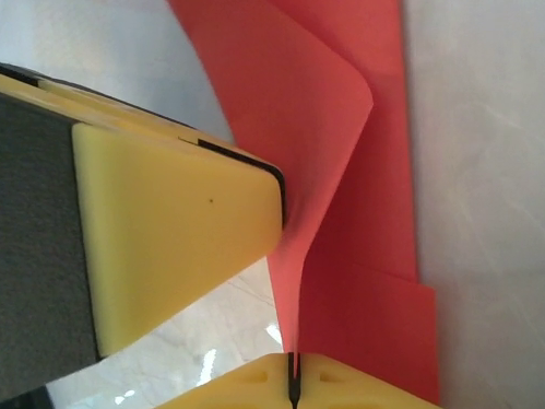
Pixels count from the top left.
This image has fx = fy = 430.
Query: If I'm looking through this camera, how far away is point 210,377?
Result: 15.1 cm
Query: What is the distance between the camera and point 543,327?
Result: 6.7 cm
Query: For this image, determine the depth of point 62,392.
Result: 32.2 cm
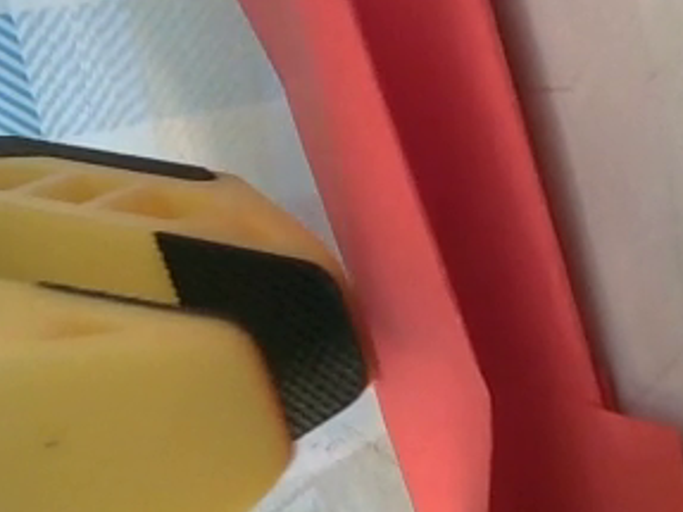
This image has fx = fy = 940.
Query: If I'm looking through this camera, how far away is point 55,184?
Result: 12.3 cm
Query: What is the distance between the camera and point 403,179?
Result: 8.4 cm
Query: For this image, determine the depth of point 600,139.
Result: 6.8 cm
